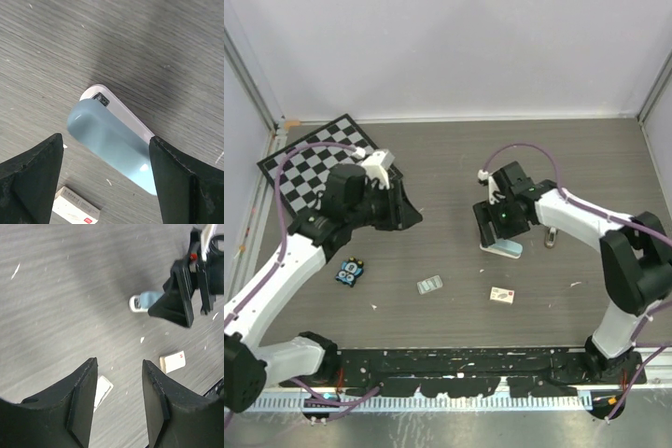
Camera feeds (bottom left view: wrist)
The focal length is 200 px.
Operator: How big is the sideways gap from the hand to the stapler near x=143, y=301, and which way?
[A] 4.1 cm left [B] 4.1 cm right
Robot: [B] 4.1 cm right
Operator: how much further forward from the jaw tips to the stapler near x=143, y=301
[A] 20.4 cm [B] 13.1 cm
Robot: [A] 20.4 cm
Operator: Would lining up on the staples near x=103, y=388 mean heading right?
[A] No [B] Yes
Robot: [A] No
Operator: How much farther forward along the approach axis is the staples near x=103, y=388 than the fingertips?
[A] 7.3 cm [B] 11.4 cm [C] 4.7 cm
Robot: [A] 7.3 cm
